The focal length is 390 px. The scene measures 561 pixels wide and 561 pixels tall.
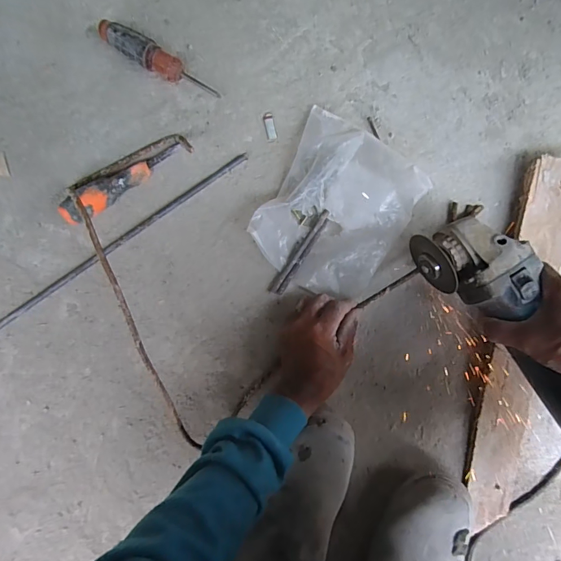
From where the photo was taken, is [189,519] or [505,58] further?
[505,58]

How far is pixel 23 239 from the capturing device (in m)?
0.47

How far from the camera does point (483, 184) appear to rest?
49.2 cm

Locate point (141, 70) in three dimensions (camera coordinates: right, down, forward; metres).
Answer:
(-0.171, -0.259, 0.480)

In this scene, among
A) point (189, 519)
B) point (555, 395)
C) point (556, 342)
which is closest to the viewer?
point (189, 519)

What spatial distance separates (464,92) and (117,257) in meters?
0.48

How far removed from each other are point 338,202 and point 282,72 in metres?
0.18

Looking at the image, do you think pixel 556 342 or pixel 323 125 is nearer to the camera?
pixel 556 342

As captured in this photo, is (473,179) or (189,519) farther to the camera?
(473,179)

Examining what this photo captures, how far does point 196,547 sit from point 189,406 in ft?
0.64

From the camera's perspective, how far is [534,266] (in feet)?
1.24

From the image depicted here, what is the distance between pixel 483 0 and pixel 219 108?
0.36 m

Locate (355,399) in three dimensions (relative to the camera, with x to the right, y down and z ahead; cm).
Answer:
(9.4, 14.8, 48.7)

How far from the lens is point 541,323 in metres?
0.36

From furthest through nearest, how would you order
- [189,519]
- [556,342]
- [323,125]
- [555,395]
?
[323,125] → [555,395] → [556,342] → [189,519]

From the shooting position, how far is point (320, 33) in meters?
0.49

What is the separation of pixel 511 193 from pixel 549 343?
0.733 feet

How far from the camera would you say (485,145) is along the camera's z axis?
1.614 ft

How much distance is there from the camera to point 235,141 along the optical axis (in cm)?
48.6

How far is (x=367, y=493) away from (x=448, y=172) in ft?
1.34

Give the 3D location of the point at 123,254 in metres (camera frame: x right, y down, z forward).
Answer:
(-0.191, -0.031, 0.474)

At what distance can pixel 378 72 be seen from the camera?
0.49 metres

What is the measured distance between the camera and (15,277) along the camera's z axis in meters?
0.47
